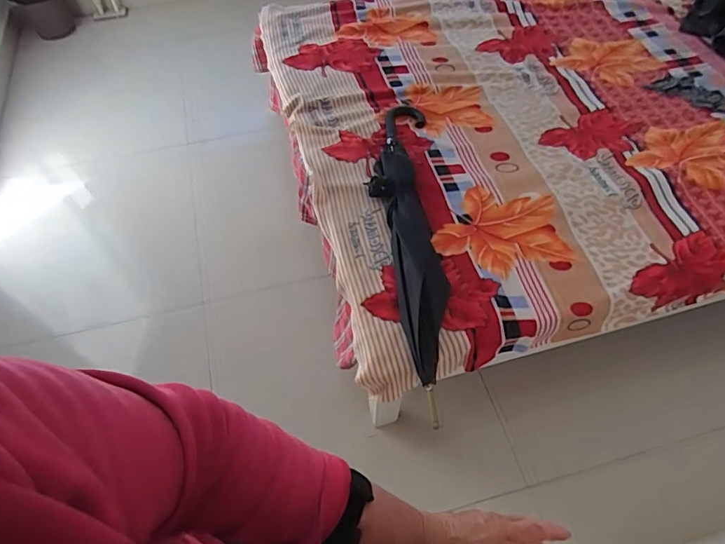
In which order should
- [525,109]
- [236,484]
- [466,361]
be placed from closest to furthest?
[236,484] < [466,361] < [525,109]

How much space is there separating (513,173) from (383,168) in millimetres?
337

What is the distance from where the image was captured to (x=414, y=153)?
128.5 centimetres

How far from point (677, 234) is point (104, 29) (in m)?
2.644

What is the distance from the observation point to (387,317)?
1048mm

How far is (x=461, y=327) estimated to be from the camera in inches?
40.55

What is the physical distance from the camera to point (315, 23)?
60.71 inches

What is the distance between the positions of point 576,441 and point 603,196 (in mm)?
707

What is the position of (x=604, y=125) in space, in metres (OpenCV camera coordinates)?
(0.673, -0.409, 1.340)

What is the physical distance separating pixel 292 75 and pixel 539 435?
132.0 cm

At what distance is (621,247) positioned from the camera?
114.4 cm

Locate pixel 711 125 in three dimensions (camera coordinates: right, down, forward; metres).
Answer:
(0.966, -0.405, 1.334)

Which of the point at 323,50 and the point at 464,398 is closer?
the point at 323,50

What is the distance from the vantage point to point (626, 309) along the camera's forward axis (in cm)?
109.5

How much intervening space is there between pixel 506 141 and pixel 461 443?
930 millimetres

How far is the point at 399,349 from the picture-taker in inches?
39.45

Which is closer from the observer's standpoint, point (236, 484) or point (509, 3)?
point (236, 484)

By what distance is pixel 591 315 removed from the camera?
3.480ft

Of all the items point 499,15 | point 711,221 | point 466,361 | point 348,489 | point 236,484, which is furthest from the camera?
point 499,15

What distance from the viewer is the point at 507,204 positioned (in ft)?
3.879

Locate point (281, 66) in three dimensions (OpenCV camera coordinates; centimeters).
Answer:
(-24.7, -62.4, 146.3)

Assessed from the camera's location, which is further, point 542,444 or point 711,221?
point 542,444

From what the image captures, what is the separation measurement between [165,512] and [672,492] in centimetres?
133.6
